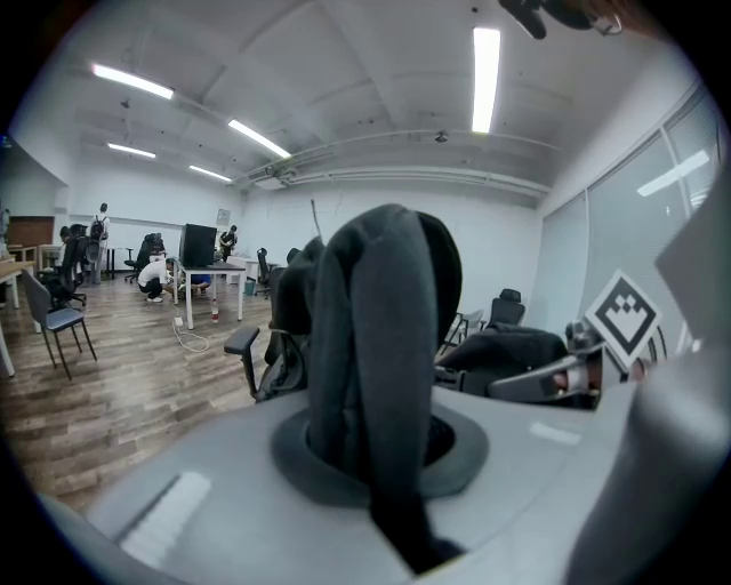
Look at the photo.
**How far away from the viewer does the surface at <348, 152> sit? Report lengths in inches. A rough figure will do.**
126 inches

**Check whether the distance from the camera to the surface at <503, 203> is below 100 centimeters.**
No

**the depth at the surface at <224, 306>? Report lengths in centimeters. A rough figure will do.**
250 centimeters

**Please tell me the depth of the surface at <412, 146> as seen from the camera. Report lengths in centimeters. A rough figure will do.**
264 centimeters

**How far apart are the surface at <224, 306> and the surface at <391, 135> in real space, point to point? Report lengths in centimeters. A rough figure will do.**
430 centimeters

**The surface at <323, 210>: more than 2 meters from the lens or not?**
Yes

